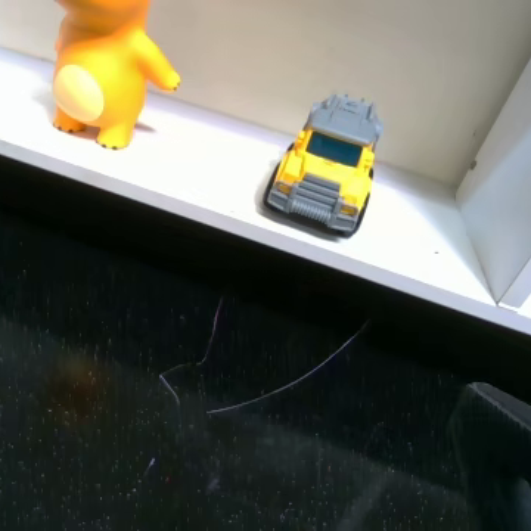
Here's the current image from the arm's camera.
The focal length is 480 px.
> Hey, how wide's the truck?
Around 54 mm, I'd say.
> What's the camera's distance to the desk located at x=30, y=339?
Roughly 308 mm.
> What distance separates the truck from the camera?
The truck sits about 292 mm away.
